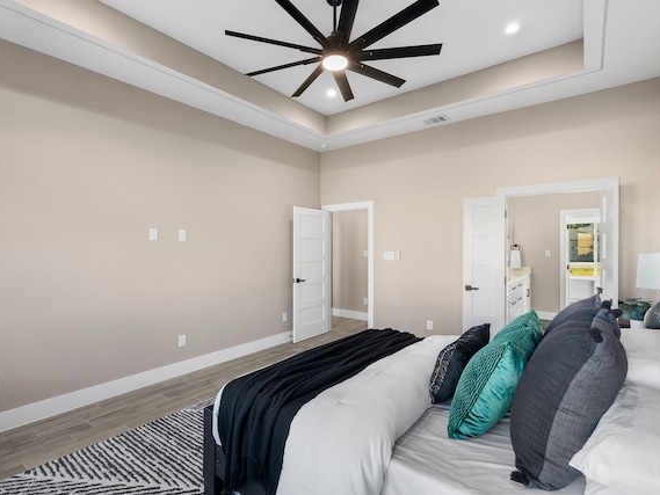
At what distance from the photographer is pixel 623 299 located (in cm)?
354

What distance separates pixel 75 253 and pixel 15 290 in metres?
0.51

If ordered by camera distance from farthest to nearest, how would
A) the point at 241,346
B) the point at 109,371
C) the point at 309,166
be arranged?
1. the point at 309,166
2. the point at 241,346
3. the point at 109,371

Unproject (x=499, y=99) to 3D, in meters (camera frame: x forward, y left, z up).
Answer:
(3.83, -1.86, 1.63)

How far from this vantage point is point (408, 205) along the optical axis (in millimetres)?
4986

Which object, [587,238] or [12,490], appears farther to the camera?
[587,238]

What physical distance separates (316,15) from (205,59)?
128 centimetres

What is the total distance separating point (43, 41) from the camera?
2.80 metres

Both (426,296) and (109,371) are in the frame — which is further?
(426,296)

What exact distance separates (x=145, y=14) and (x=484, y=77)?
10.9ft

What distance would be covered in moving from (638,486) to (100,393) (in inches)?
153

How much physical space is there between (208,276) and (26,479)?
2372mm

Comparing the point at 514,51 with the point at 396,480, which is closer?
the point at 396,480

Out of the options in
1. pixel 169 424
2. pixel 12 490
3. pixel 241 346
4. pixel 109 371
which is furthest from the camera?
pixel 241 346

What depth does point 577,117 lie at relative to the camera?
3760mm

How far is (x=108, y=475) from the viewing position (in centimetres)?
221

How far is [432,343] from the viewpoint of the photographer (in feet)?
8.08

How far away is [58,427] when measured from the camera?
283cm

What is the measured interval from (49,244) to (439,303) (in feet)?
14.2

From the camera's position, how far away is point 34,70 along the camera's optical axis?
2.92m

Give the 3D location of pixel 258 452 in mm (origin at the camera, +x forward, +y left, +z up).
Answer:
(1620, 334, -954)

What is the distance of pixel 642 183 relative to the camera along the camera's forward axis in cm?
344

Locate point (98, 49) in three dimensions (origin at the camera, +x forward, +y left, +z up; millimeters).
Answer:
(2902, 1929, 1651)
